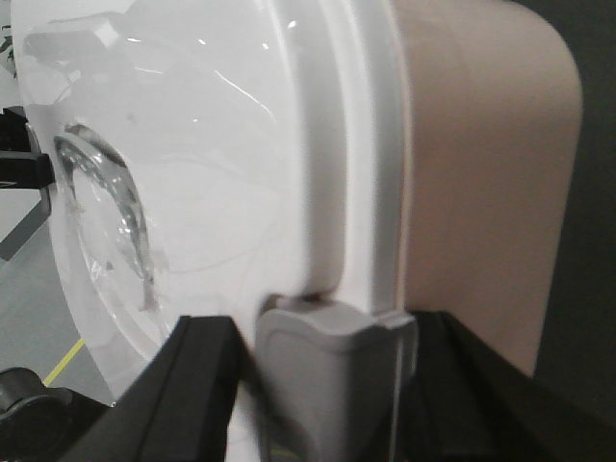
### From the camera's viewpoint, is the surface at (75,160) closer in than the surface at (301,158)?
no

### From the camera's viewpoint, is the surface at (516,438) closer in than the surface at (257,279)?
yes

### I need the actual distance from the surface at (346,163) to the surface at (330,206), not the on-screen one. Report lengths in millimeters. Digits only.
9

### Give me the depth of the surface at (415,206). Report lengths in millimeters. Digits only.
91

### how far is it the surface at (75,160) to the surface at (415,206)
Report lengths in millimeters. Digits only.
159

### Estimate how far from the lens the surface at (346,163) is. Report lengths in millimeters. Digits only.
88

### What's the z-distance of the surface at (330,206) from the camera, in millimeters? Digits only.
90

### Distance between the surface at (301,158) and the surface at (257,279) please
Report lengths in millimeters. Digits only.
31

